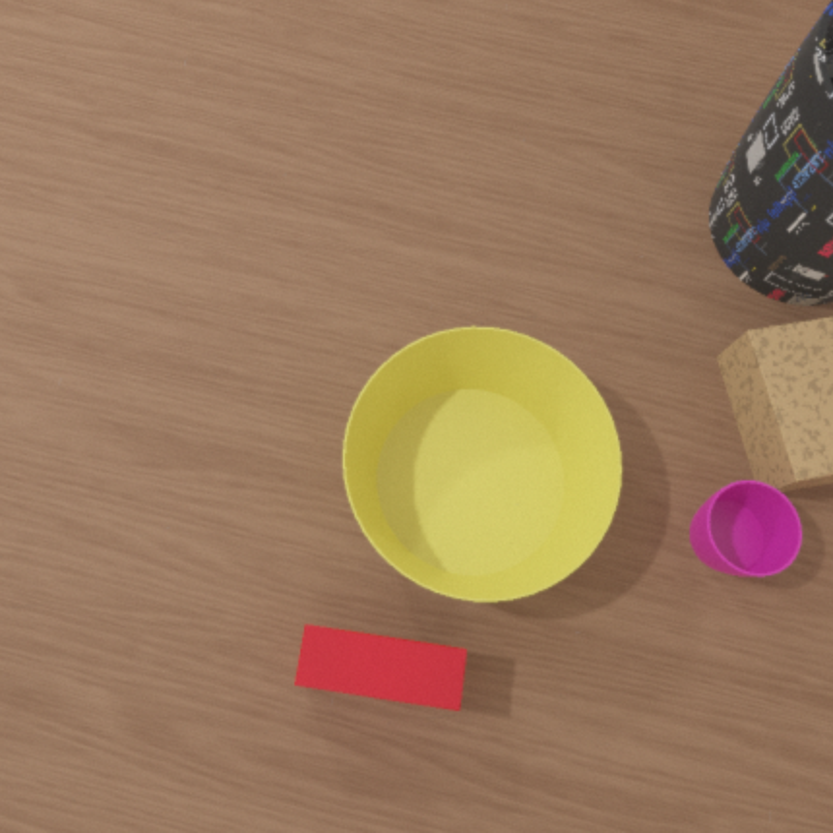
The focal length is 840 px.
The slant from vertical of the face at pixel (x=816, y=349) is 90 degrees.
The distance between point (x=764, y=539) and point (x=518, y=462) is 5.8 in.
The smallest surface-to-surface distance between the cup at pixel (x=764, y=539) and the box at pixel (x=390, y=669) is 5.6 in.
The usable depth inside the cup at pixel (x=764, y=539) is 1.4 in.
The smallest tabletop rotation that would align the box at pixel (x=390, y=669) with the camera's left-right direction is 8 degrees.
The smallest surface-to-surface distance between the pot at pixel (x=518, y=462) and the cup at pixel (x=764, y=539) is 2.2 in.
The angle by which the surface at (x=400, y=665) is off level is 0 degrees.
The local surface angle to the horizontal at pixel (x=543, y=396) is 74 degrees.
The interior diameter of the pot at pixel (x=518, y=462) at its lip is 5.7 in.
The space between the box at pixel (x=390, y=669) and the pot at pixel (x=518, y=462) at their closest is 1.0 in.
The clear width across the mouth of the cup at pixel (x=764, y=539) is 1.9 in.
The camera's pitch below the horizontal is 75 degrees.
